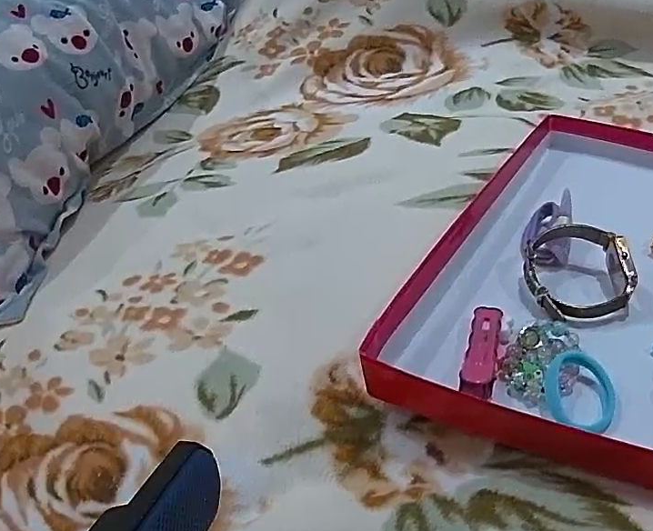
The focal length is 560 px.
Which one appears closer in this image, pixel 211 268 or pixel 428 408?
pixel 428 408

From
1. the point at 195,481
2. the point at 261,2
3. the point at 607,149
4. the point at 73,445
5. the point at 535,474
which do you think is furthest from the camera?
the point at 261,2

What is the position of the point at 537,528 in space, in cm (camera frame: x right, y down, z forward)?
(7.5, 9.9, 18.2)

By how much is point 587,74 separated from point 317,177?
0.324 m

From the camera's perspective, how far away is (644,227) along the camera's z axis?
32.0cm

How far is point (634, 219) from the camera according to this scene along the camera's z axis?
1.082ft

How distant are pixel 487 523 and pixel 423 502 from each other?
0.099 feet

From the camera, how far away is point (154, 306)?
0.387 m

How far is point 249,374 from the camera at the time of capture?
1.032 ft

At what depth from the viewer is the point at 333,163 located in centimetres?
49.9

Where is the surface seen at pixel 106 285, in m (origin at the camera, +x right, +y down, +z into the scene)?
(-0.177, 0.015, 0.425)

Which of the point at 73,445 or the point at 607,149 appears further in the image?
the point at 607,149

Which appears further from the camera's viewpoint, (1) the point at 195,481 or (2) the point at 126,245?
(2) the point at 126,245

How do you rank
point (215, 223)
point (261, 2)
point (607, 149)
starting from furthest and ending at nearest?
point (261, 2), point (215, 223), point (607, 149)

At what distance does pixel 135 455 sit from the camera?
0.944 ft

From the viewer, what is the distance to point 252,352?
329 mm

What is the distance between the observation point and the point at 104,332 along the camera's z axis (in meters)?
0.376

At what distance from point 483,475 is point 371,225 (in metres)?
0.213

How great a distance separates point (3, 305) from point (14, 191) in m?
0.099

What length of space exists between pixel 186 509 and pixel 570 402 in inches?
7.47

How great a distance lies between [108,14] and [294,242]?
0.384 metres

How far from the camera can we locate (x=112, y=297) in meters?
0.409

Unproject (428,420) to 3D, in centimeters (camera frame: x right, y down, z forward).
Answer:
(4.6, 7.1, 24.8)
